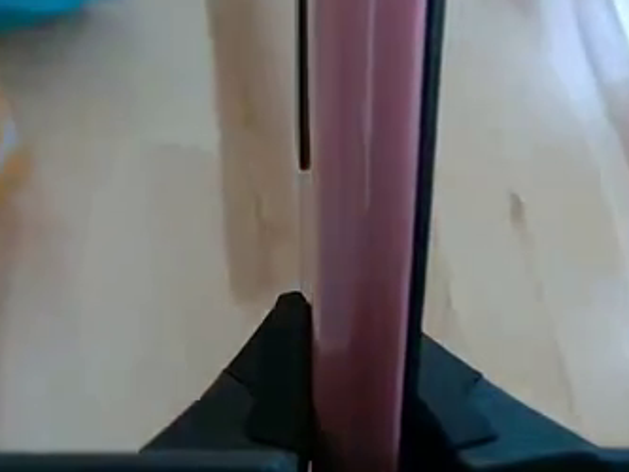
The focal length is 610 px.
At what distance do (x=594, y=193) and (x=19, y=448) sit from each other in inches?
10.86

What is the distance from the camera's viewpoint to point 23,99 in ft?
0.84

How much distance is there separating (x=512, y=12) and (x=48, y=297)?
0.28 m

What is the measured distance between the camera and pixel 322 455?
0.07m

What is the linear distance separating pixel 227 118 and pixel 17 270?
0.11 m

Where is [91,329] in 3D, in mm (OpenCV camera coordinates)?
(-85, 36, 230)

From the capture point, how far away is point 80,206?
0.25 m

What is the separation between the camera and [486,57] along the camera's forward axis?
12.66 inches

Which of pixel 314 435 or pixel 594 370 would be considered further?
pixel 594 370

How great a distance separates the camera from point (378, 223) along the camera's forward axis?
6.2 cm

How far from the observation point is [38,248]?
0.776 feet

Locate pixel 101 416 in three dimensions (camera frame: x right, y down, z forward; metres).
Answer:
(-0.078, 0.066, 0.221)

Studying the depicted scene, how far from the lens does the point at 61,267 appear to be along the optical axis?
236 mm

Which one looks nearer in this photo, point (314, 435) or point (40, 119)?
point (314, 435)

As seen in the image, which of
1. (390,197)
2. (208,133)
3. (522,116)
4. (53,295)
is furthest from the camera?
(522,116)

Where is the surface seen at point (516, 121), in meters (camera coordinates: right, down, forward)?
(0.101, -0.058, 0.311)

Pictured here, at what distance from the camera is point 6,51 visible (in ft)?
0.86

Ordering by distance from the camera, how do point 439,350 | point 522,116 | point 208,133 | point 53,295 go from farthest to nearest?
point 522,116
point 208,133
point 53,295
point 439,350

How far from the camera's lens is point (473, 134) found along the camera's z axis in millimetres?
302

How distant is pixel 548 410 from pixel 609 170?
0.13 m

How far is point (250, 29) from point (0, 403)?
0.644ft

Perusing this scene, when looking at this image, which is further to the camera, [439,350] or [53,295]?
[53,295]

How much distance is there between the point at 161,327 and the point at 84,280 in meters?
0.04
